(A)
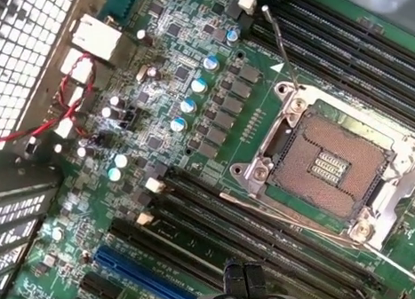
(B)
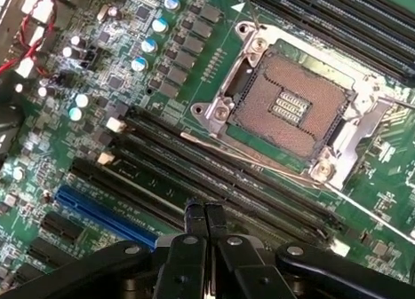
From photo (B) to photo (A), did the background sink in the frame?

yes

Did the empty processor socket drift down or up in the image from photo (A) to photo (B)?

up

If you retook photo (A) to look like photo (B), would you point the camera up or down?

down

